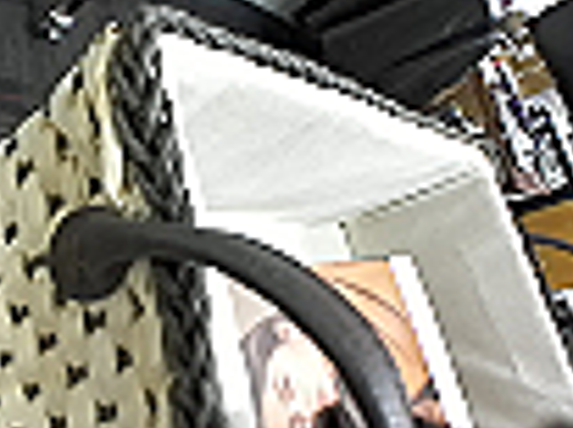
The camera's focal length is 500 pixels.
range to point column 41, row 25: 1.2 metres
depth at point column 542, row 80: 2.3 metres
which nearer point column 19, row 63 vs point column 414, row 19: point column 19, row 63
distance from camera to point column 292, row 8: 2.1 metres
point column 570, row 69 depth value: 2.0 metres
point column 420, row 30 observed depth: 1.5 metres
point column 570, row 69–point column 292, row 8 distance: 1.1 metres
